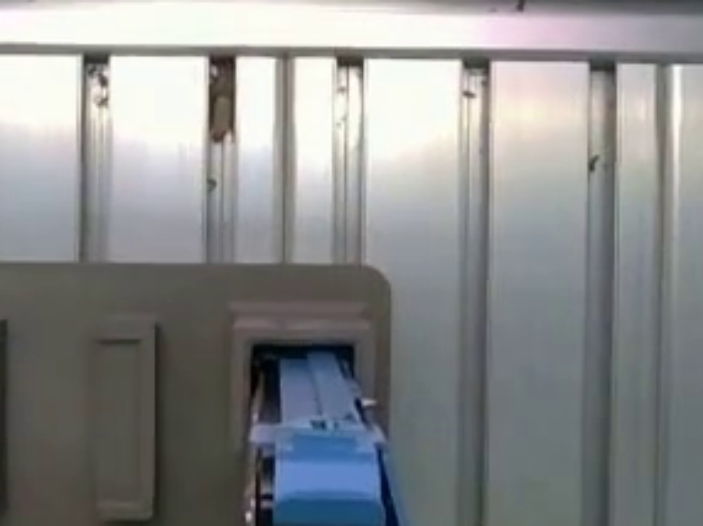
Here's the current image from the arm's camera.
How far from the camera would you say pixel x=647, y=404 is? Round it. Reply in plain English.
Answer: I'd estimate 13 inches.
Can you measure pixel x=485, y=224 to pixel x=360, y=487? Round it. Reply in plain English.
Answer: About 7 inches apart.
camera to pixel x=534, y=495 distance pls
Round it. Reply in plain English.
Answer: Estimated at 12 inches.
